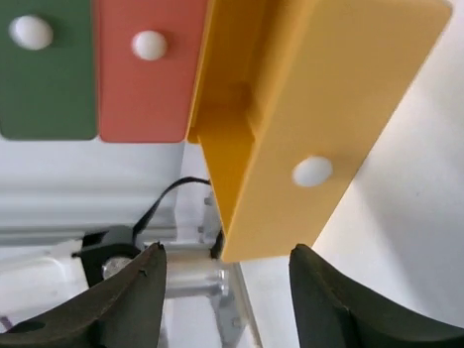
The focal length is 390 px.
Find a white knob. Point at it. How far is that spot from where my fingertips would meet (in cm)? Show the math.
Where the fingertips would meet: at (227, 252), depth ≈ 14.9 cm
White knob: at (31, 32), depth ≈ 24.0 cm
Ahead = object depth − fingertip depth = 24.0 − 14.9 = 9.1 cm
Right of the fingertips ≈ -12.4 cm
Down from the fingertips ≈ -12.3 cm
Straight-line distance = √(ahead² + right² + down²) = √(9.1² + (-12.4)² + (-12.3)²) = 19.7 cm
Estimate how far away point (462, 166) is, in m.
0.159
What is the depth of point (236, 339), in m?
0.427
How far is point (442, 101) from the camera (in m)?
0.168
